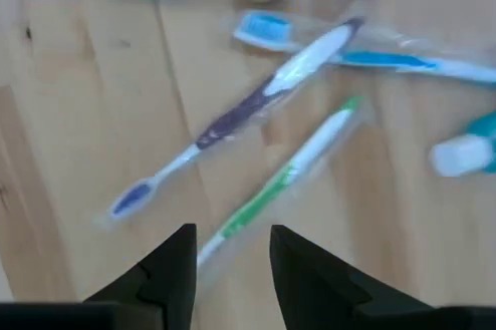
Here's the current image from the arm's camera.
Suppose the small teal bottle at pixel column 487, row 149 was accidentally set down in the toothbrush at pixel column 313, row 56's spot. To return it, should it go left or right in this view?
1: right 2: left
1

Is the left half of the image free of the small teal bottle at pixel column 487, row 149?
1: no 2: yes
2

